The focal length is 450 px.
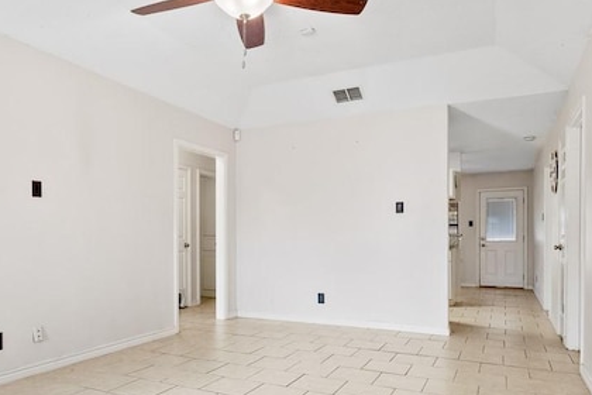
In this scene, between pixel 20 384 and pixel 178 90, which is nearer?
pixel 20 384

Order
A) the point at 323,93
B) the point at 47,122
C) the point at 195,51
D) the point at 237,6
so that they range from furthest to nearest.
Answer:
the point at 323,93 → the point at 195,51 → the point at 47,122 → the point at 237,6

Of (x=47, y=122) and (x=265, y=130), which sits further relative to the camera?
(x=265, y=130)

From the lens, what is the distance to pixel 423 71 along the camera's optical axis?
14.8 feet

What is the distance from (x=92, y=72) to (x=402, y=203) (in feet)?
10.6

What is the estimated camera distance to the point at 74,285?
11.2 ft

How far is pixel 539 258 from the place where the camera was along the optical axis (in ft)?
23.8

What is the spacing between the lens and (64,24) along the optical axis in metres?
3.22

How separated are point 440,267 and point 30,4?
413 cm

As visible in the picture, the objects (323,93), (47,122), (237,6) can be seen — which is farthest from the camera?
(323,93)

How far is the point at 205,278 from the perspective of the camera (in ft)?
23.9

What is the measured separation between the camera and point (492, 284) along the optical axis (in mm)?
9143

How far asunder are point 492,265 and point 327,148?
563cm

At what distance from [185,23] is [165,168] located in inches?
56.8

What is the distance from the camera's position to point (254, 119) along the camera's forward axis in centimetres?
556

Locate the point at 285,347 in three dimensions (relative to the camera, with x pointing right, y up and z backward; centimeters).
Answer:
(-10, -138, -401)

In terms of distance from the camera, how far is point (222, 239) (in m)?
5.44

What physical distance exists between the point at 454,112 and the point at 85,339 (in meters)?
4.22

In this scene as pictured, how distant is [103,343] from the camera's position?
143 inches

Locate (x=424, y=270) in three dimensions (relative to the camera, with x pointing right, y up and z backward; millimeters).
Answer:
(1324, -765, -4717)

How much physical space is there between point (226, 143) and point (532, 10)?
3.37 meters

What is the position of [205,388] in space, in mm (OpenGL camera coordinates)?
(-610, -1280, -2868)

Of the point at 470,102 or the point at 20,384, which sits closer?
the point at 20,384
